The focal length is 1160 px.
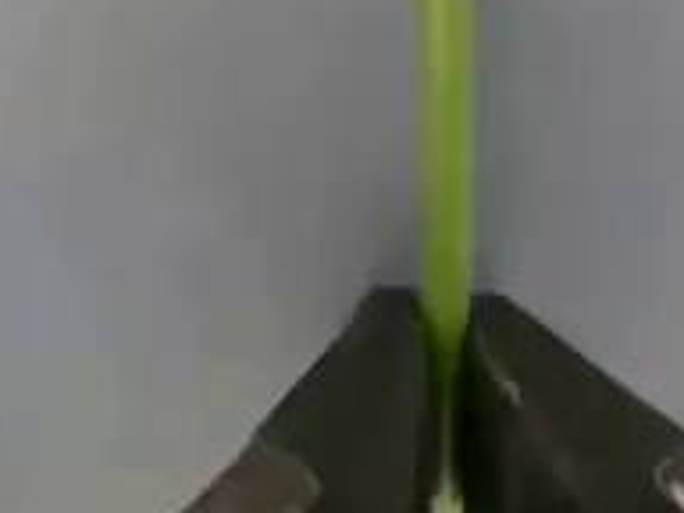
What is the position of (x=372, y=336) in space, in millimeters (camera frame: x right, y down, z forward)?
(2, 6, 95)

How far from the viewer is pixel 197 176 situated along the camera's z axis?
0.11m

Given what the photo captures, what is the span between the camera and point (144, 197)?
112 millimetres

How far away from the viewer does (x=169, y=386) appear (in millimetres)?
119

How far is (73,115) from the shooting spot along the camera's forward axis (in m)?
0.11

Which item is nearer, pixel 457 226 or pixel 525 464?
pixel 525 464

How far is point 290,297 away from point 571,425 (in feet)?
0.14

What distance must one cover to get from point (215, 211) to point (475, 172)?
25mm

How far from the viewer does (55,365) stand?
0.12m

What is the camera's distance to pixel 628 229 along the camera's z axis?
0.357 feet

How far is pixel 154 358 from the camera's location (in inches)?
4.66

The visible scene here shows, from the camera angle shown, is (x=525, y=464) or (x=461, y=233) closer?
(x=525, y=464)

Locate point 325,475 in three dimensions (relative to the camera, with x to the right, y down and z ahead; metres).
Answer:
(-0.001, 0.013, 0.071)

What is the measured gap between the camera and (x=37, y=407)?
12.2cm

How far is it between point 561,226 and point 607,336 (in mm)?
13

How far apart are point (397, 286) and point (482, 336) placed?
0.74 inches

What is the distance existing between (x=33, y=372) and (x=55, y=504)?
0.052ft

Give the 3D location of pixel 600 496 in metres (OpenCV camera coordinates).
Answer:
(0.015, 0.014, 0.069)

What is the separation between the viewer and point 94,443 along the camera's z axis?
12.3cm
